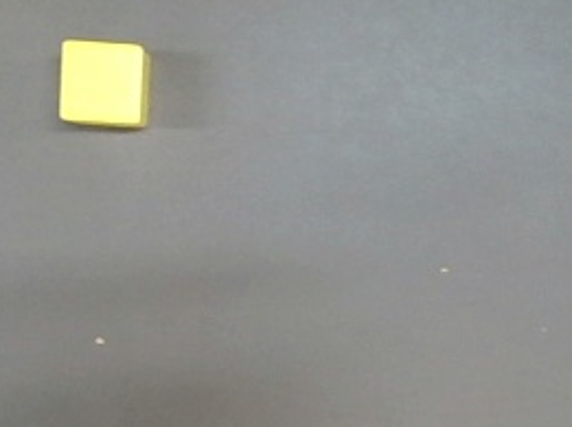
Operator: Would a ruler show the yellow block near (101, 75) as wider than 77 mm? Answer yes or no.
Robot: No.
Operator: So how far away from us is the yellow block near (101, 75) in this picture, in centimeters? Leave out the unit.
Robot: 52.7
